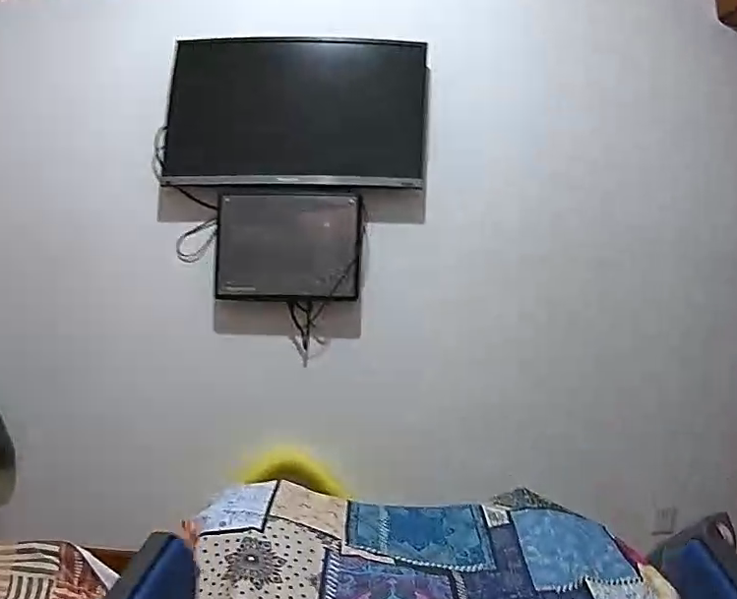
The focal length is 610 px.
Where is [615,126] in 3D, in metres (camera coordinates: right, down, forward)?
(0.749, -0.558, 1.721)

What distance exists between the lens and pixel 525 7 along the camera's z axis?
5.611ft

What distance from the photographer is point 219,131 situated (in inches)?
62.61

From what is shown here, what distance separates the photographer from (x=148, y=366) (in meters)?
1.652

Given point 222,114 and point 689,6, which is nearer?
point 222,114

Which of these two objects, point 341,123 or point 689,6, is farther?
point 689,6

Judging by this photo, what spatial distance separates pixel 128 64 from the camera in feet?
5.426

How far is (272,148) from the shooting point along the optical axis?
5.247ft

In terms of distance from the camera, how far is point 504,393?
1703mm

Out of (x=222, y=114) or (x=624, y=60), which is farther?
(x=624, y=60)

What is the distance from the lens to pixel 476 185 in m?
1.699

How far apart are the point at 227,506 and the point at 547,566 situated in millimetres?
529

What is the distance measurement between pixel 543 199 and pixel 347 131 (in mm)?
598

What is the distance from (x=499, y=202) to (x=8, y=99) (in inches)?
62.70

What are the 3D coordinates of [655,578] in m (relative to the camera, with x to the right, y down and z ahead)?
(0.470, 0.456, 0.838)

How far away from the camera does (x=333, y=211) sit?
1.607 metres

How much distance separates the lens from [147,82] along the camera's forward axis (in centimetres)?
165.6

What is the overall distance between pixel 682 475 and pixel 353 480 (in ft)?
3.543

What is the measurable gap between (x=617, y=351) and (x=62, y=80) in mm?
1923

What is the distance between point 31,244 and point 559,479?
1.766 metres

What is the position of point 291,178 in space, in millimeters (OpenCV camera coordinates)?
(-209, -326, 1601)
